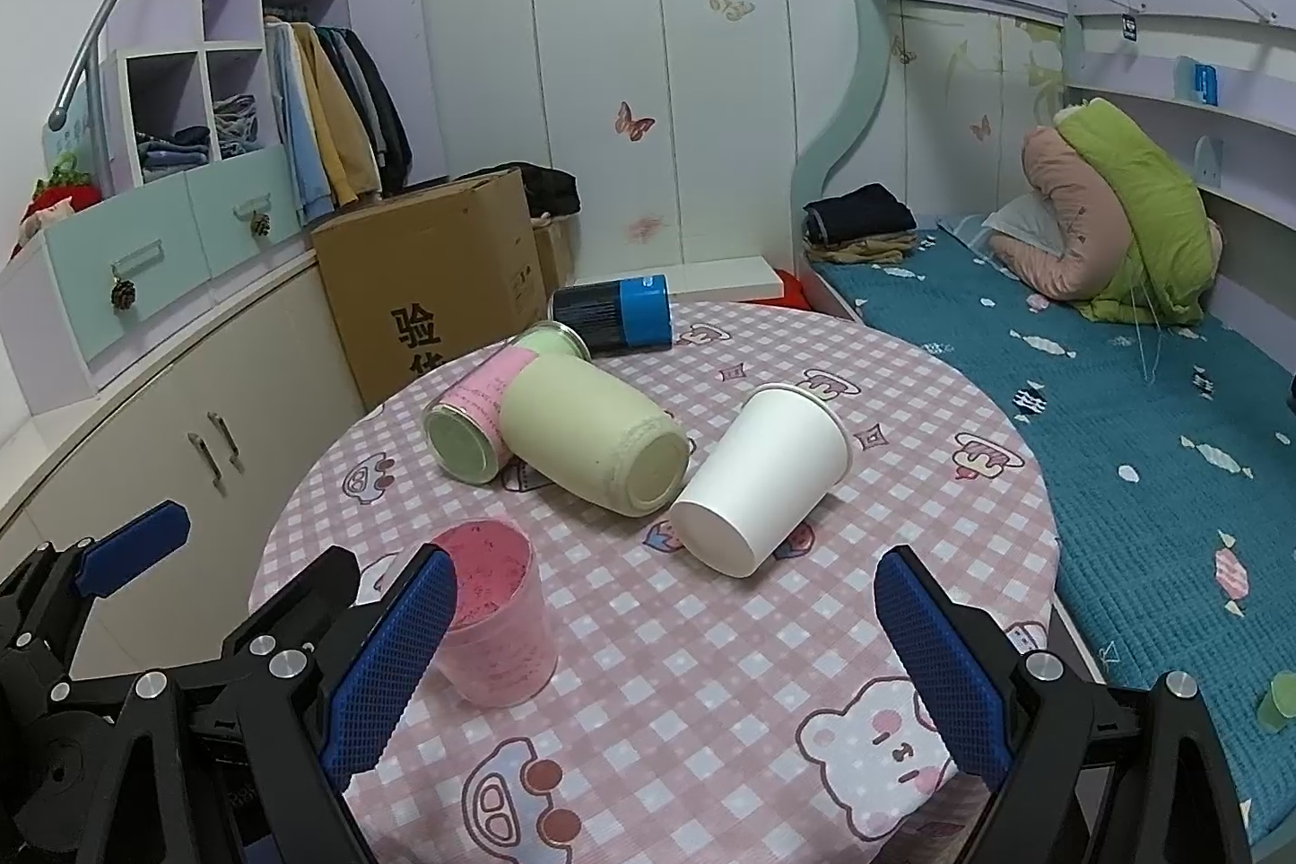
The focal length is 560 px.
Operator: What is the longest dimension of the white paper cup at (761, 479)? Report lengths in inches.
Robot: 4.1 inches
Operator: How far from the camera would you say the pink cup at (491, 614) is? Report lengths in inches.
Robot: 7.4 inches
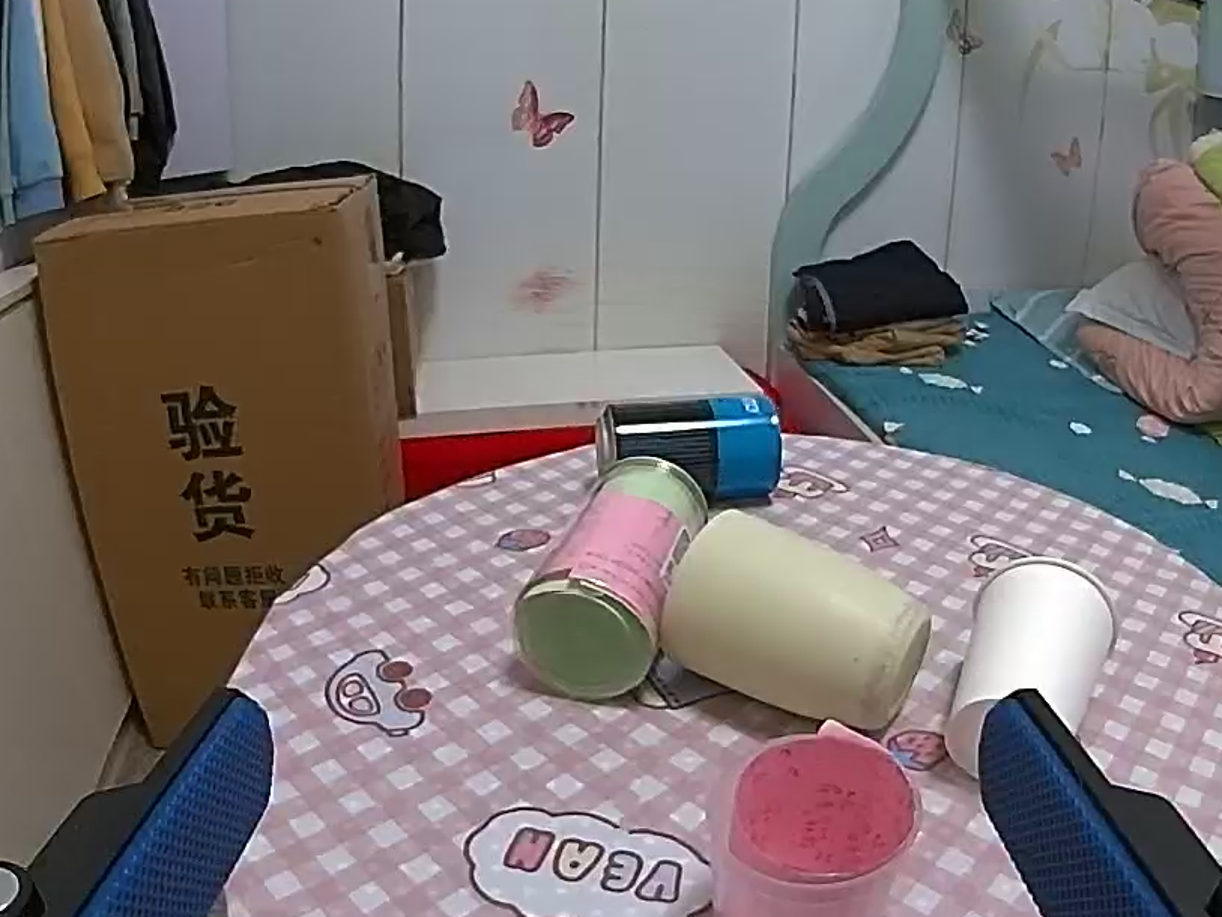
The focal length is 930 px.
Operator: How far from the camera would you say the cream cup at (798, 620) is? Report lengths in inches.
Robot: 14.9 inches
